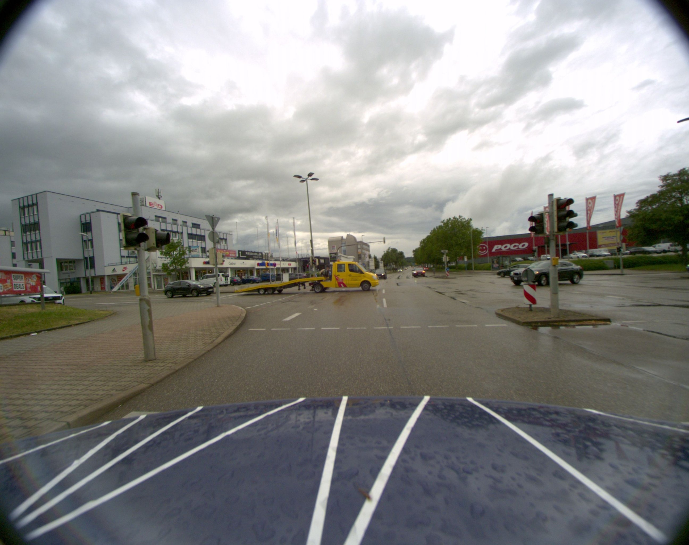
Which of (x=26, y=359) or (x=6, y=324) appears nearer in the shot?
(x=26, y=359)

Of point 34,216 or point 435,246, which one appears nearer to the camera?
point 34,216

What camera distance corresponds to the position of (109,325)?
8.69 m

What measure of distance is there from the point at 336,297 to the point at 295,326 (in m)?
8.24

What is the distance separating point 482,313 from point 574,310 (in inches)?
111

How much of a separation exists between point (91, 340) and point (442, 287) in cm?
1824

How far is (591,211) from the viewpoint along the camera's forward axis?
30125 millimetres

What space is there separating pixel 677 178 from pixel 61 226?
266 ft

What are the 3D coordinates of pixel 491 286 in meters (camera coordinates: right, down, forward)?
(10.19, 0.78, 16.99)

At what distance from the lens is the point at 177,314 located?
10.5 meters

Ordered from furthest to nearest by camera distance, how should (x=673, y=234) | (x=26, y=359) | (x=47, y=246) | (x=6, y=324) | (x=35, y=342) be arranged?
(x=47, y=246), (x=673, y=234), (x=6, y=324), (x=35, y=342), (x=26, y=359)

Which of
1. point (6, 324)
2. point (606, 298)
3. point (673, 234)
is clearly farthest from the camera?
point (673, 234)

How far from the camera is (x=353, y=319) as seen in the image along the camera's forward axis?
8.15 metres

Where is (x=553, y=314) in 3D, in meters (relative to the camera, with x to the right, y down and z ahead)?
(5.59, 1.05, 6.50)

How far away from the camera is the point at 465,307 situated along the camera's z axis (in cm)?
955

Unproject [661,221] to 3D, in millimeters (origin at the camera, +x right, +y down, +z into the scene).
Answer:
(30279, -5130, 23187)

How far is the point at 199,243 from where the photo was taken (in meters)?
59.6

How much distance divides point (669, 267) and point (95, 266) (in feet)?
253

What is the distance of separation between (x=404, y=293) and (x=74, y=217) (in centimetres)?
5781

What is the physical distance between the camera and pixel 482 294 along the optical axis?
1276 cm

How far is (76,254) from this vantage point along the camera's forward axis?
41.4 m

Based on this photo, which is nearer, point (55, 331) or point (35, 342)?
point (35, 342)

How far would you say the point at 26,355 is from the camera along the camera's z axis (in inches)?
213
